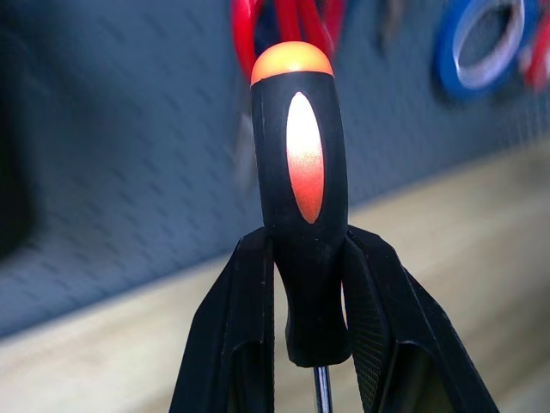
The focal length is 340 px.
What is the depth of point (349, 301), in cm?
8.6
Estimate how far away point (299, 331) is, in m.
0.10
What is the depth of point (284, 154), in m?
0.09
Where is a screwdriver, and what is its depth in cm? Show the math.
Pixel: (301, 206)
Edges: (266, 230), (346, 222)
Size in the image = √((346 − 266)² + (230 − 222)²) = 80 px
True size ≈ 2.2 cm
Depth = focal length × true size ÷ size in the image = 340 × 2.2 ÷ 80 = 9.4 cm
